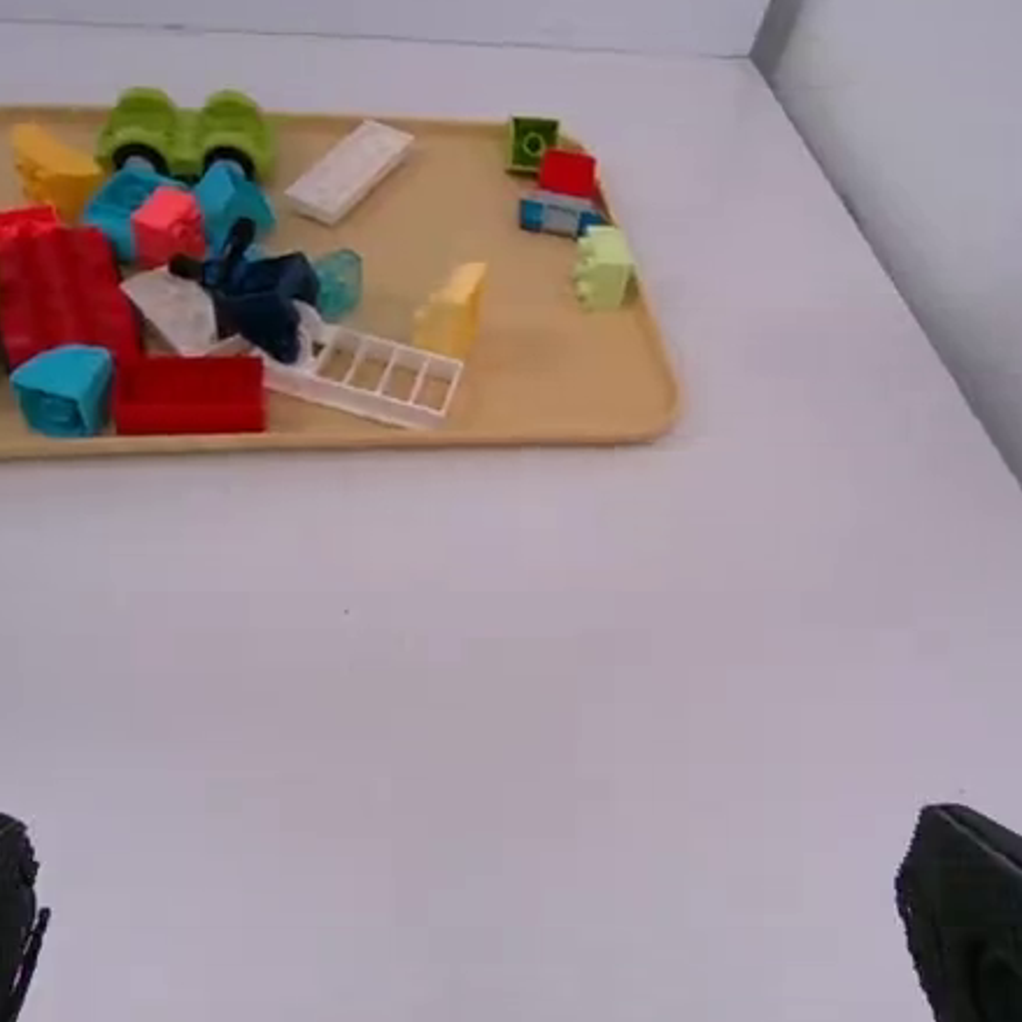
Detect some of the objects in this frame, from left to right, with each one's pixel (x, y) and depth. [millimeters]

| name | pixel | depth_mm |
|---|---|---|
| yellow toy block | [59, 175] | 465 |
| blue toy block | [61, 392] | 376 |
| blue toy block | [110, 210] | 463 |
| green toy car | [145, 126] | 506 |
| red toy block | [152, 394] | 395 |
| red toy block | [168, 224] | 452 |
| blue toy block | [224, 196] | 477 |
| dark blue toy figure | [254, 301] | 404 |
| white toy block | [327, 192] | 515 |
| blue toy block | [341, 271] | 452 |
| white toy block | [392, 382] | 444 |
| yellow toy block | [448, 322] | 445 |
| blue toy block | [541, 210] | 529 |
| red toy block | [571, 173] | 534 |
| light green toy block | [601, 271] | 486 |

